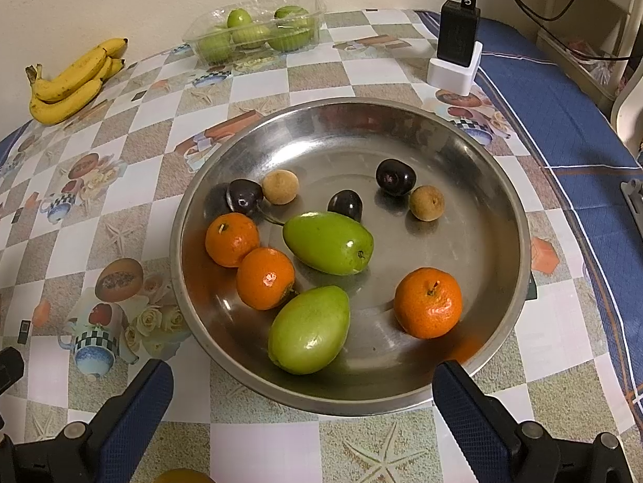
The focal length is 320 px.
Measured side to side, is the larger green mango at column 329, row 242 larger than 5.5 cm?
no
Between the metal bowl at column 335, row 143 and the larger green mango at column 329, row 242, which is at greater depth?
The metal bowl sits farther back.
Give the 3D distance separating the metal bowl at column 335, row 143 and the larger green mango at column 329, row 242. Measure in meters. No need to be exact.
0.11 m or so.
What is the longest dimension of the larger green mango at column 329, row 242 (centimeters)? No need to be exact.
Looks like 6 cm.
